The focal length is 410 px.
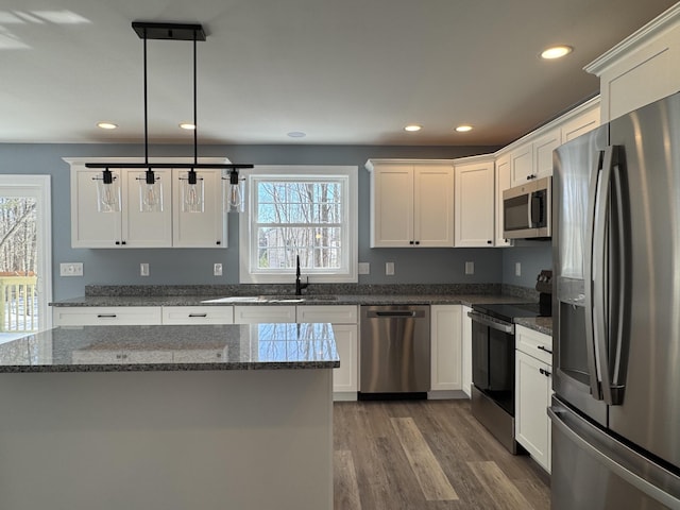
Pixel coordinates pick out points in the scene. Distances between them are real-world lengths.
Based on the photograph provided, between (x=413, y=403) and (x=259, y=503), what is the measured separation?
2248 mm

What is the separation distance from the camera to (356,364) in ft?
12.4

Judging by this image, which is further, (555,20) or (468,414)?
(468,414)

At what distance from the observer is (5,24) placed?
197 centimetres

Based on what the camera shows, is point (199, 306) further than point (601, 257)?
Yes

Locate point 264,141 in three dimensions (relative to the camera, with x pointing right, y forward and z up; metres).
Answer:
(-0.76, 4.14, 1.14)

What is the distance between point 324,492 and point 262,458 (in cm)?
31

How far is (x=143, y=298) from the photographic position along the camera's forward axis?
4086 mm

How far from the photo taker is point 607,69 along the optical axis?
5.72ft

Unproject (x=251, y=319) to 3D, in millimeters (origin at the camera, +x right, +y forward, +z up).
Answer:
(-796, 3695, -577)

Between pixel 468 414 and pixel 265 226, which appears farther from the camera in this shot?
pixel 265 226

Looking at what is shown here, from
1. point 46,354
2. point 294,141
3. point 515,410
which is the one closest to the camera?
point 46,354

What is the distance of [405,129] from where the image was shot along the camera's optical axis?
12.2 ft

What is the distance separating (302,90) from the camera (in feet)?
9.17

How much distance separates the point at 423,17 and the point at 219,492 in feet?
7.66

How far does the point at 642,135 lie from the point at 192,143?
13.0 feet

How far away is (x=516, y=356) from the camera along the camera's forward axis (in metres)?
2.75

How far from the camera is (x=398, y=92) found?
112 inches

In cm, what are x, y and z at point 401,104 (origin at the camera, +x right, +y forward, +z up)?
(46, 307, 112)

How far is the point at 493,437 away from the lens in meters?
3.07

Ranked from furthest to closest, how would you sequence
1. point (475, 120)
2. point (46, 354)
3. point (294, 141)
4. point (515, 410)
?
point (294, 141) > point (475, 120) > point (515, 410) > point (46, 354)

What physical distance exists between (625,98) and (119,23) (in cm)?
226

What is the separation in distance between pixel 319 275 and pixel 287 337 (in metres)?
2.21
